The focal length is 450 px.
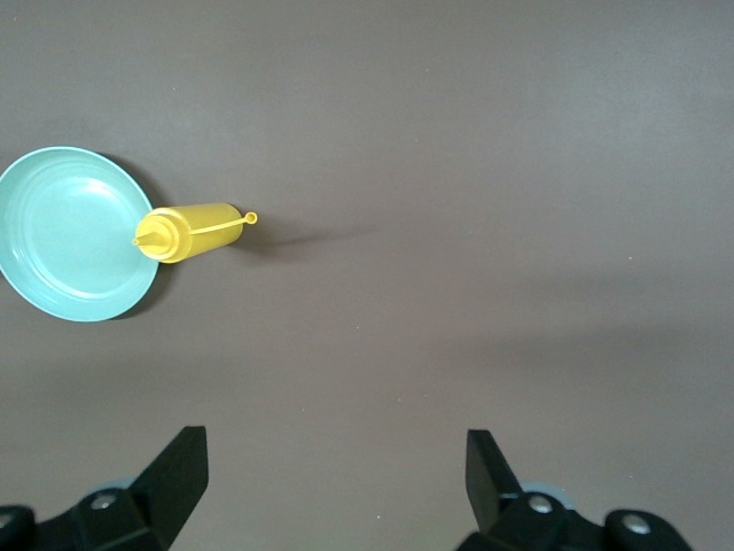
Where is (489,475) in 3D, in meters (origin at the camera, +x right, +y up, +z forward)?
(0.032, -0.053, 0.119)

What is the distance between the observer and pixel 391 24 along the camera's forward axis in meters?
0.46

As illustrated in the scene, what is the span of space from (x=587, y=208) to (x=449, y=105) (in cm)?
19.2

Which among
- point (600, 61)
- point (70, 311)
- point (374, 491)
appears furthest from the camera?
point (374, 491)

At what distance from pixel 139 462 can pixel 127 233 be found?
0.30m

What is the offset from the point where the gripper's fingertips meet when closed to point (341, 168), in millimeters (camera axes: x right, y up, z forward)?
(-21, 181, 330)

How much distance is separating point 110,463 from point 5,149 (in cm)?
40.8

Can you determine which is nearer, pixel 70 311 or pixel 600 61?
pixel 600 61

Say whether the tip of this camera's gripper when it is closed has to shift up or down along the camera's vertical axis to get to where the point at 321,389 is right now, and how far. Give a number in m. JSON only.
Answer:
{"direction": "down", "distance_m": 0.079}

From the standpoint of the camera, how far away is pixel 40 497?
59.8cm

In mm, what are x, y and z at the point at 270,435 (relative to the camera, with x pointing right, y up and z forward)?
(-128, -202, 565)

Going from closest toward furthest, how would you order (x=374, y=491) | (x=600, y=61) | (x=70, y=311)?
(x=600, y=61)
(x=70, y=311)
(x=374, y=491)

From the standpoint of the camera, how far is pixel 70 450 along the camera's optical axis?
0.58 metres

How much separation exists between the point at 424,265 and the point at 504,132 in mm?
169

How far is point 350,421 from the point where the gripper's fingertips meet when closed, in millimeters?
410

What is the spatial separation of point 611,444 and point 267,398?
0.43 m

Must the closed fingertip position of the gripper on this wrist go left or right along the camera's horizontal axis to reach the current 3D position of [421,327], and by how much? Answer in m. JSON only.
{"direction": "right", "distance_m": 0.072}

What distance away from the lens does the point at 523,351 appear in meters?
0.53

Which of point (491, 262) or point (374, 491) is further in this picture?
point (374, 491)

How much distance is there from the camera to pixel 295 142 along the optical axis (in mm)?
490

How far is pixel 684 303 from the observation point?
1.667 ft

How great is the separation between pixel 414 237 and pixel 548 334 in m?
0.20

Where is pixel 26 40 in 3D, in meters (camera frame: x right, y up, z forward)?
(-0.375, 0.259, 0.482)

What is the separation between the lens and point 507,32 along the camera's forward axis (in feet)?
1.51

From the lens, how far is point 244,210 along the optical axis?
1.665 ft

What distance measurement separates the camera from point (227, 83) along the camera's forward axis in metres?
0.48
